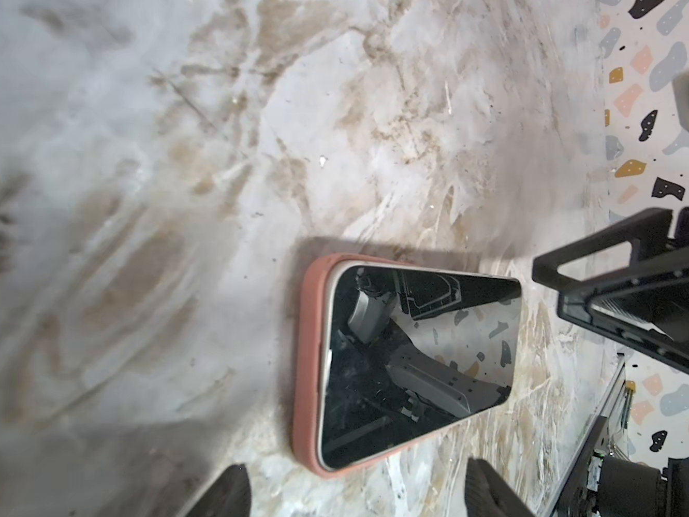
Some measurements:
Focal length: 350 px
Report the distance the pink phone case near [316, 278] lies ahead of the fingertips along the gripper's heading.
approximately 4.8 centimeters
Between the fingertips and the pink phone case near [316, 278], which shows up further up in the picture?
the pink phone case near [316, 278]
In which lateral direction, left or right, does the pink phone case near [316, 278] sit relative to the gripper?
left
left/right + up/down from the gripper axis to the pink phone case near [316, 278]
left by 1.4 centimeters, up by 3.5 centimeters
